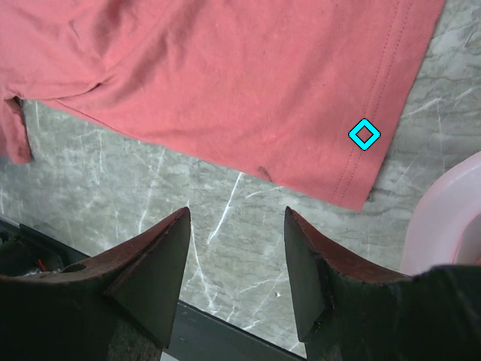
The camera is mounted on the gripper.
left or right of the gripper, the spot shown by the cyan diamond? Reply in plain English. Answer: The spot shown by the cyan diamond? right.
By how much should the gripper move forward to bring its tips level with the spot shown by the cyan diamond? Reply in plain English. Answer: 60 millimetres in the pointing direction.
